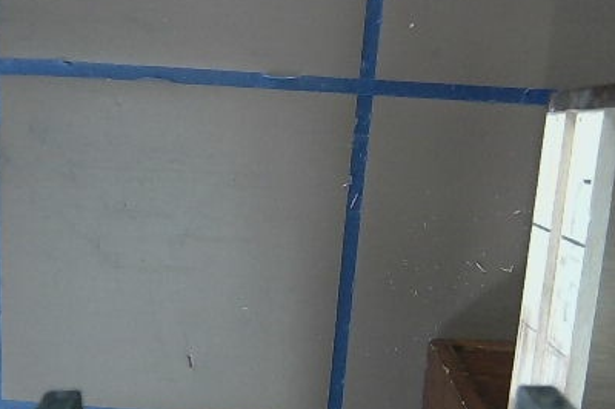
Is the drawer at (574, 252) right of the gripper or left of it?
=> Right.
Moving forward 30 cm along where it's aimed, does the hand stay short of the drawer at (574, 252)? Write 1 for yes and 0 for no.
=> 0
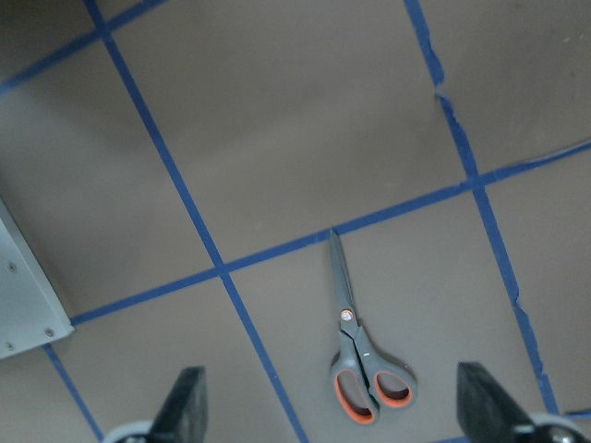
Is the scissors at (361, 354) right of the gripper or left of it?
=> Right.
Moving forward 51 cm along where it's aimed, does the hand stay short of the scissors at (361, 354)? Write 1 for yes and 0 for no.
=> 0
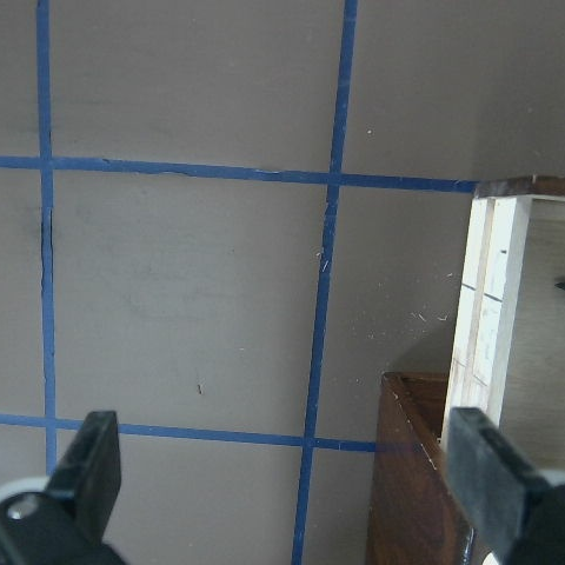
Is the drawer at (493, 296) right of the gripper or left of it?
=> Right.
Moving forward 10 cm along where it's aimed, does the hand stay short of the drawer at (493, 296)? Write 1 for yes and 0 for no.
=> 1
